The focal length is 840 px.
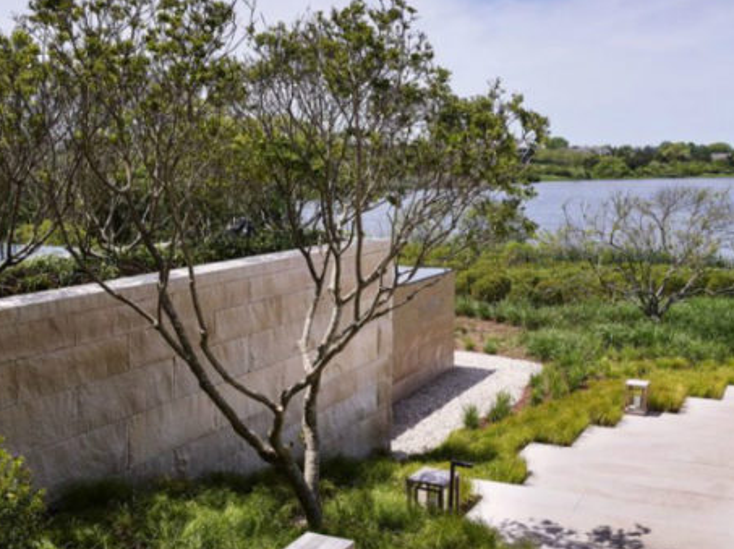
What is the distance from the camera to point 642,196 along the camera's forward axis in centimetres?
1835

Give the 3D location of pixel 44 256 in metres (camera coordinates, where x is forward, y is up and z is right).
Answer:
(8.06, 0.16, -3.01)

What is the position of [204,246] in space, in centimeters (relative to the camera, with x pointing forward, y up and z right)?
(858, 27, -162)

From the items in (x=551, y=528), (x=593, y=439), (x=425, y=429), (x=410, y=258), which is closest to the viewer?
(x=551, y=528)

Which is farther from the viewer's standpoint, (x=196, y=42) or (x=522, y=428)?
(x=522, y=428)

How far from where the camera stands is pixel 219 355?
7370mm

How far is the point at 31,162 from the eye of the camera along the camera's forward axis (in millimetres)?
6691

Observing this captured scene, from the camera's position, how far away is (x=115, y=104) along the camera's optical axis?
5.48 metres

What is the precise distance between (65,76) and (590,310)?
13206 mm

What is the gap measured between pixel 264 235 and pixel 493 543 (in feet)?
17.6

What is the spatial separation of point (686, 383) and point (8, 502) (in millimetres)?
10187

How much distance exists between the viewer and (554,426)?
959 cm

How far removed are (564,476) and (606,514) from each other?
121cm

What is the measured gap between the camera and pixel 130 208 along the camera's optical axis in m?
5.89

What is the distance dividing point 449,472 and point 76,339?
339cm

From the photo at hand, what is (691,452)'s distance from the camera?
28.7 ft

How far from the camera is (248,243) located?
9404 millimetres

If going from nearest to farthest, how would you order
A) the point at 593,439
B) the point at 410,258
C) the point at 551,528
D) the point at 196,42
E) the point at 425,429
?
the point at 196,42
the point at 551,528
the point at 593,439
the point at 425,429
the point at 410,258

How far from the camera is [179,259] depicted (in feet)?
26.4

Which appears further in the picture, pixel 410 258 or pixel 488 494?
pixel 410 258

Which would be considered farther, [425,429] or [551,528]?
[425,429]

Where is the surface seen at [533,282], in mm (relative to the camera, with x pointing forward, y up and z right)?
(19386, -202, 3892)

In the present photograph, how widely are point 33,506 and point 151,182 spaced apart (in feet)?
11.1
